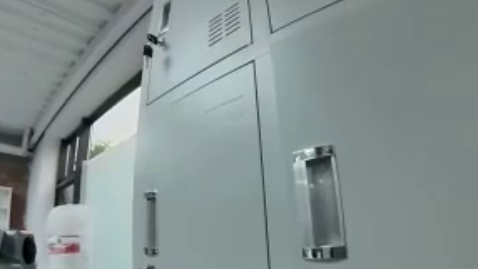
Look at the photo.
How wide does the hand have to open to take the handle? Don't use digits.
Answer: Two inches.
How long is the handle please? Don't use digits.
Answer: Four inches.
